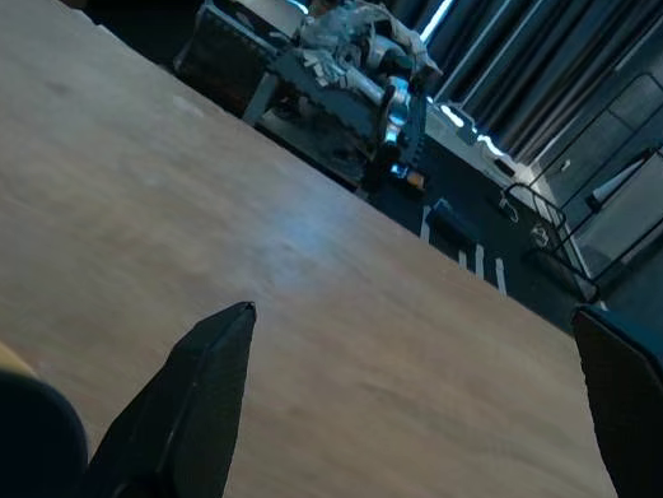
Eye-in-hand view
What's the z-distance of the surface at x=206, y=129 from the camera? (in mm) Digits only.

422

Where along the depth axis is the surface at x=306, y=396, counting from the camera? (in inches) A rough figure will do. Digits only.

11

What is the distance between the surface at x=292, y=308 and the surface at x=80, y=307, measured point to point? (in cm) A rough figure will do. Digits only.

12

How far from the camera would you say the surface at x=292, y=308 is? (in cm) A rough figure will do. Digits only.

32

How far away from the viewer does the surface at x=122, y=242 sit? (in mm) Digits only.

288

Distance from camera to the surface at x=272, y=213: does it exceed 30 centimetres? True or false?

True.

